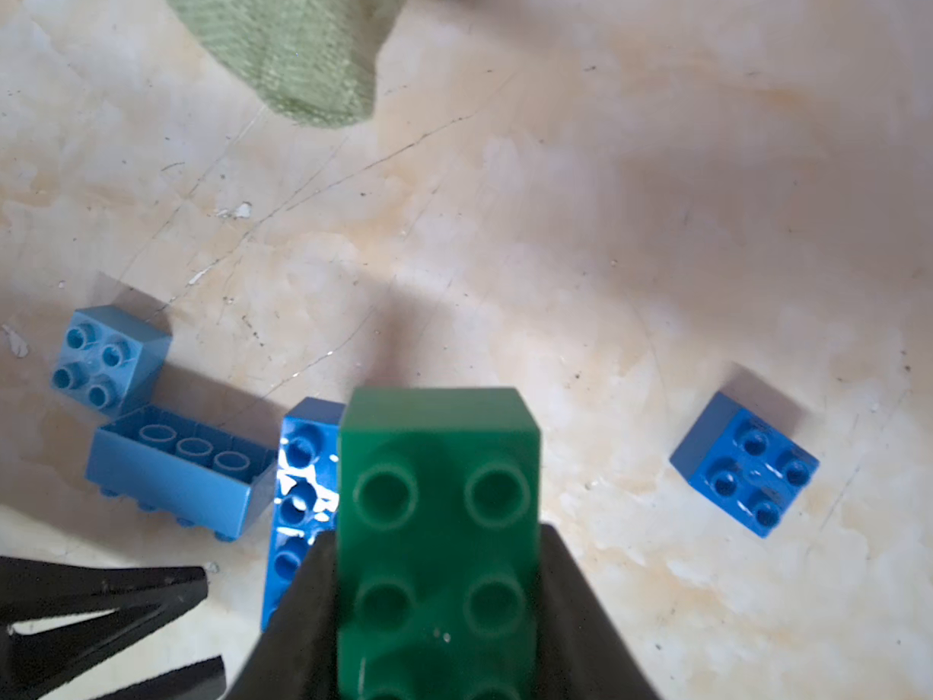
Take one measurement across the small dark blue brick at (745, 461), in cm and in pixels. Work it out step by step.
True span ≈ 3.1 cm
Edge pixels: (715, 504), (771, 426)
Span in pixels = √((771 - 715)² + (504 - 426)²) = 96 px
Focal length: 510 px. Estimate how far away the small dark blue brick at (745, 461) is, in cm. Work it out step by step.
Distance = focal length × true span / span in pixels = 510 × 3.1 / 96 = 16.5 cm
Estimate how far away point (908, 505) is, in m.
0.190
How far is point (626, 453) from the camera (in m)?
0.201
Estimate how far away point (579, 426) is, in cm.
20.3
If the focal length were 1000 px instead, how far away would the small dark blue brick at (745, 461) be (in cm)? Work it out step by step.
Distance = focal length × true span / span in pixels = 1000 × 3.1 / 96 = 32.3 cm
